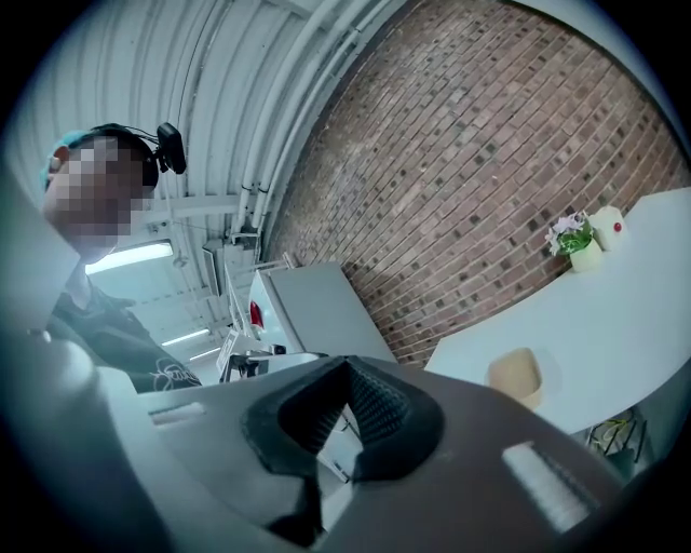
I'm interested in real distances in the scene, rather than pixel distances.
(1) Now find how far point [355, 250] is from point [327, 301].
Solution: 38.2 centimetres.
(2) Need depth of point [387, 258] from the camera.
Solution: 88.6 centimetres.
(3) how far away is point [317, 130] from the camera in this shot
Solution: 102.1 centimetres.
